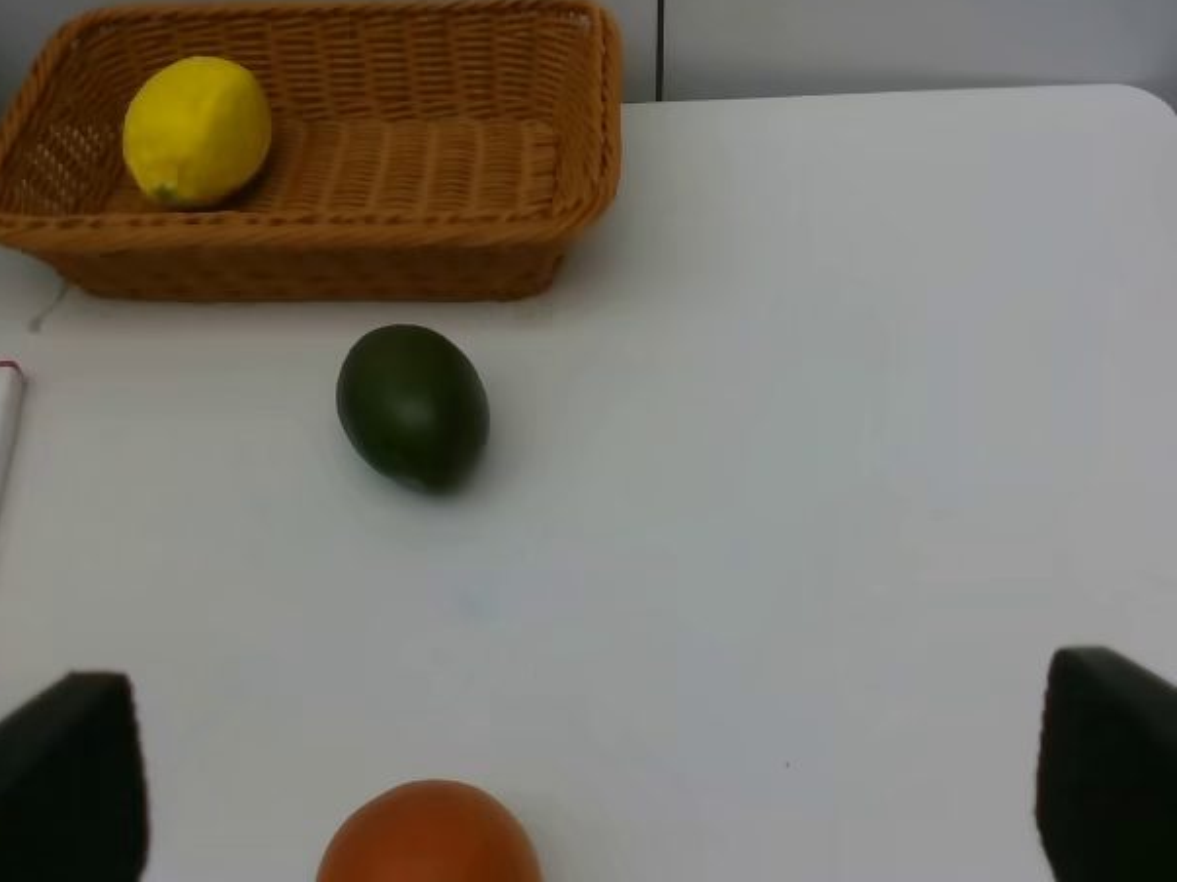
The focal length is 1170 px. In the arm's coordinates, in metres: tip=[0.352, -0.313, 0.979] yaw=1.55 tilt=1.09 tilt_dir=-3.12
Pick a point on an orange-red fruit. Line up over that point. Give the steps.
Orange-red fruit: pixel (432, 836)
Spot straight below the gripper: below the image
Error right in the image ≈ -0.054 m
Error up in the image ≈ 0.072 m
Image right, in the arm's axes = (cos(yaw), sin(yaw)) = (cos(1.55), sin(1.55)) = (0.021, 1.000)
Image up, in the arm's axes = (-sin(yaw), cos(yaw)) = (-1.000, 0.021)
Move = error right × image right + error up × image up = -0.054 × (0.021, 1.000) + 0.072 × (-1.000, 0.021) = (-0.073, -0.052) m
Target = tip + move = (0.352, -0.313) + (-0.073, -0.052) = (0.279, -0.365) m
Distance to move = √((-0.073)² + (-0.052)²) = 0.090 m
Lined up to begin with (within 0.02 m)? 0.090 ≥ 0.02, so no
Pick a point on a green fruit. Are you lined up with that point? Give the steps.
Green fruit: pixel (412, 404)
Spot straight below the gripper: below the image
Error right in the image ≈ -0.075 m
Error up in the image ≈ 0.245 m
Image right, in the arm's axes = (cos(yaw), sin(yaw)) = (cos(1.55), sin(1.55)) = (0.021, 1.000)
Image up, in the arm's axes = (-sin(yaw), cos(yaw)) = (-1.000, 0.021)
Move = error right × image right + error up × image up = -0.075 × (0.021, 1.000) + 0.245 × (-1.000, 0.021) = (-0.247, -0.070) m
Target = tip + move = (0.352, -0.313) + (-0.247, -0.070) = (0.105, -0.383) m
Distance to move = √((-0.247)² + (-0.070)²) = 0.257 m
Lined up (within 0.02 m)? 0.257 ≥ 0.02, so no
